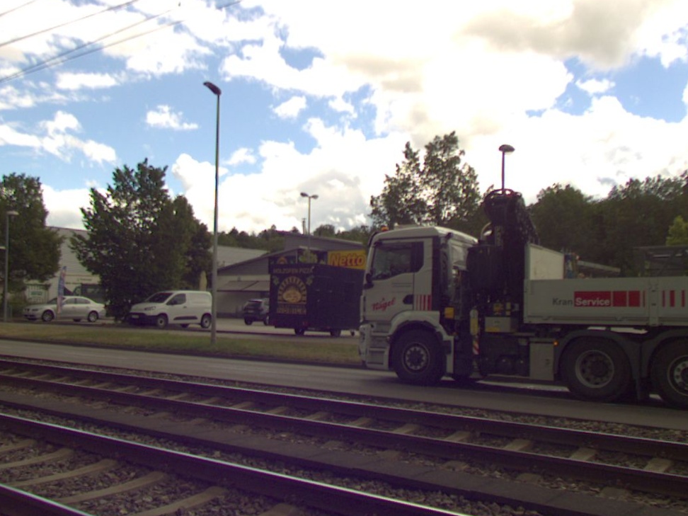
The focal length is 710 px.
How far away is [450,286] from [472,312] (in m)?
0.64

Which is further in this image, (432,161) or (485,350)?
(432,161)

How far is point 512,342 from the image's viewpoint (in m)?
12.5

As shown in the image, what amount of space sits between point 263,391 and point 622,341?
18.8 feet

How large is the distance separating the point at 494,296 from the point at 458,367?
139cm

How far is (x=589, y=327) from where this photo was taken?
1332cm

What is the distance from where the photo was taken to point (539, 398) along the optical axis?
1200cm

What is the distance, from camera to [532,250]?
494 inches

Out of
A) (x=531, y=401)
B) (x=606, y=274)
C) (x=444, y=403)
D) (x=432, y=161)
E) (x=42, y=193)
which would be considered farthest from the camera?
(x=42, y=193)

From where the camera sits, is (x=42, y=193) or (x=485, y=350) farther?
(x=42, y=193)

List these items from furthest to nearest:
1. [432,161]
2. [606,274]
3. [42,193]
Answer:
1. [42,193]
2. [432,161]
3. [606,274]

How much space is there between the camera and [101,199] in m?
34.8

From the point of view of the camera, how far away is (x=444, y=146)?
26.0 metres

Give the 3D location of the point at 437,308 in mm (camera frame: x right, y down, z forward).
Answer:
(1731, 914, 13369)

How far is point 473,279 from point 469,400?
2704 mm

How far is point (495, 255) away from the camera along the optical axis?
13849mm

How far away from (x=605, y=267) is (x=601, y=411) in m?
3.23

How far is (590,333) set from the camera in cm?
1192

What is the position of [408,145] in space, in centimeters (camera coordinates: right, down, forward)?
(233, -402, 2649)

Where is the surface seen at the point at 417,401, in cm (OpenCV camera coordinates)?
(108, 210, 1070)

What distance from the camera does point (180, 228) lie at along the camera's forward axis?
114ft

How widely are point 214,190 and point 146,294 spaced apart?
1337 cm

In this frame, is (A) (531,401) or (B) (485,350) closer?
(A) (531,401)
